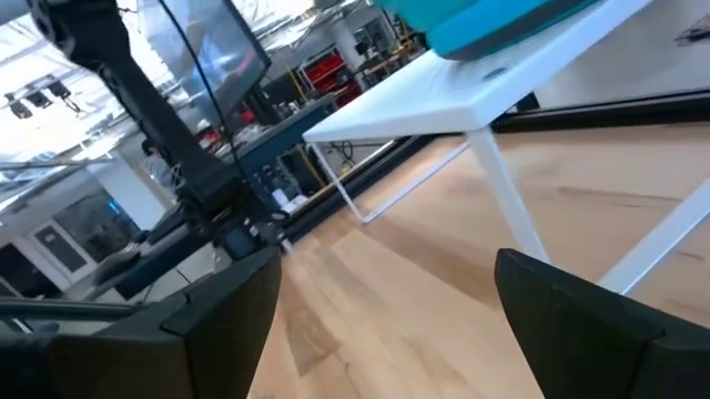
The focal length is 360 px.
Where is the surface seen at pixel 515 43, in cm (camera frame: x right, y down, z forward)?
(8.4, -8.3, 18.9)

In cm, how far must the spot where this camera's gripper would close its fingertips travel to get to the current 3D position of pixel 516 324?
3.8

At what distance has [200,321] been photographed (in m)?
0.06

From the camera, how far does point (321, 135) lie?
14.39 inches

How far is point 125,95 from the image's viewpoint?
18.32 inches

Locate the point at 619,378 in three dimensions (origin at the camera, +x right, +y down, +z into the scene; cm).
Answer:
(4.7, 3.1, 6.3)

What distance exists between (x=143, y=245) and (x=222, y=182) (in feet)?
1.80

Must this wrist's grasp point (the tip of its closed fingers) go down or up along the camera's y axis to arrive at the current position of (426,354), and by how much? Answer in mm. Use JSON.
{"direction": "down", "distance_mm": 79}

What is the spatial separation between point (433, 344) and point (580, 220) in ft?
0.45

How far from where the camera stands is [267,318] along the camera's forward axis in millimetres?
95

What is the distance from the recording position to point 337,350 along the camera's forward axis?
28.0cm

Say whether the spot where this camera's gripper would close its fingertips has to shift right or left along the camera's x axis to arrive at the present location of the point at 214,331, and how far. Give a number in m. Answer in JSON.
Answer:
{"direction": "left", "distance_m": 0.037}

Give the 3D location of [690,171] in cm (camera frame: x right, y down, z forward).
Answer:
(22.4, -2.0, 24.0)

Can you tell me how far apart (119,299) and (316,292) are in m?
0.64

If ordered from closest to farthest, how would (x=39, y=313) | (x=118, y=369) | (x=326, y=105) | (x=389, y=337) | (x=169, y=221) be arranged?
1. (x=118, y=369)
2. (x=389, y=337)
3. (x=39, y=313)
4. (x=169, y=221)
5. (x=326, y=105)

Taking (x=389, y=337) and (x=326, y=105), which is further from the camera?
(x=326, y=105)

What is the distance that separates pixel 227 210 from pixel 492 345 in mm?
426

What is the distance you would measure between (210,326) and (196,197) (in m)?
0.46

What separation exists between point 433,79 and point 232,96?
83.6cm

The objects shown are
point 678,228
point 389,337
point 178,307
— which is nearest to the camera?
point 178,307

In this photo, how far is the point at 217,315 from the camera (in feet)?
0.23

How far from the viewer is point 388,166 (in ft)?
1.98

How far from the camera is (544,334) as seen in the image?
8.4cm

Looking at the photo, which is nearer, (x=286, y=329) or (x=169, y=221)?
(x=286, y=329)

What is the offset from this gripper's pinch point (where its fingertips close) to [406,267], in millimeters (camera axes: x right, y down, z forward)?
(36, 42, 219)

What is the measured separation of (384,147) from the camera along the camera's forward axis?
659 millimetres
